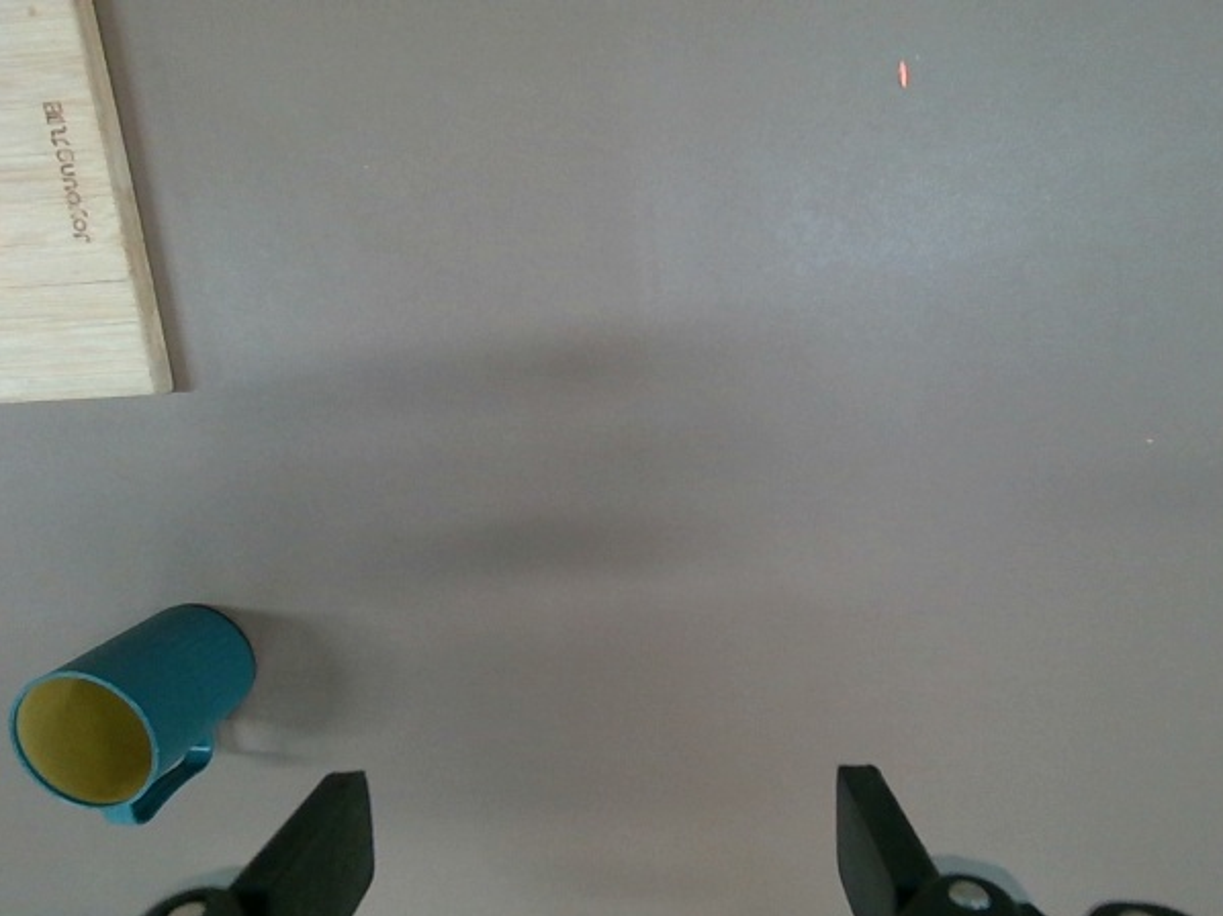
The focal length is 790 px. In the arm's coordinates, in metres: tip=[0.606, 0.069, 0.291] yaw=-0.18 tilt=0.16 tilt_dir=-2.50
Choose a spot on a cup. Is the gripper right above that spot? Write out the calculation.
Cup: pixel (113, 730)
Going straight down, the gripper lands at: (690, 480)
Offset right in the image ≈ -0.334 m
Offset up in the image ≈ -0.143 m
Image right, in the arm's axes = (cos(yaw), sin(yaw)) = (cos(-0.18), sin(-0.18)) = (0.984, -0.179)
Image up, in the arm's axes = (-sin(yaw), cos(yaw)) = (0.179, 0.984)
Move = offset right * image right + offset up * image up = -0.334 * (0.984, -0.179) + (-0.143) * (0.179, 0.984) = (-0.354, -0.081) m
Target = tip + move = (0.606, 0.069) + (-0.354, -0.081) = (0.252, -0.012) m
Distance to move = sqrt((-0.354)^2 + (-0.081)^2) = 0.363 m
Lined up (within 0.02 m)? 0.363 >= 0.02, so no
